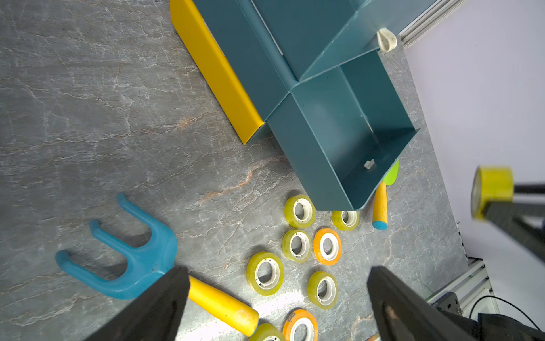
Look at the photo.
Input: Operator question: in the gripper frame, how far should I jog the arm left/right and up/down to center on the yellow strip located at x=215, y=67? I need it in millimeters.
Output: Shift 75 mm left and 84 mm up.
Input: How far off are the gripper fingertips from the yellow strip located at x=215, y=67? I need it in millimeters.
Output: 238 mm in a straight line.
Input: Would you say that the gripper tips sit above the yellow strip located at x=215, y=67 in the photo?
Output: No.
